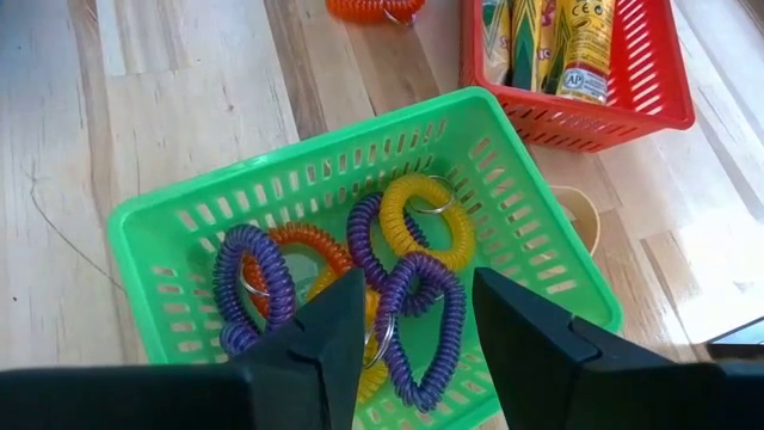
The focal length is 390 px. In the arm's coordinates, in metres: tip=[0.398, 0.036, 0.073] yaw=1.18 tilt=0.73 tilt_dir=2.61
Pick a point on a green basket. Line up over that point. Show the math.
Green basket: at (357, 239)
Where the gripper would land: (400, 305)
Error right in the picture ≈ -0.018 m
Error up in the picture ≈ 0.030 m
Picture right, in the arm's axes = (cos(yaw), sin(yaw)) = (cos(1.18), sin(1.18)) = (0.381, 0.925)
Picture up, in the arm's axes = (-sin(yaw), cos(yaw)) = (-0.925, 0.381)
Move = error right × picture right + error up × picture up = -0.018 × (0.381, 0.925) + 0.030 × (-0.925, 0.381) = (-0.035, -0.005) m
New position = tip + move = (0.398, 0.036) + (-0.035, -0.005) = (0.363, 0.031) m
Distance to move = √((-0.035)² + (-0.005)²) = 0.035 m
Lined up before the move (within 0.02 m)? 0.035 ≥ 0.02, so no
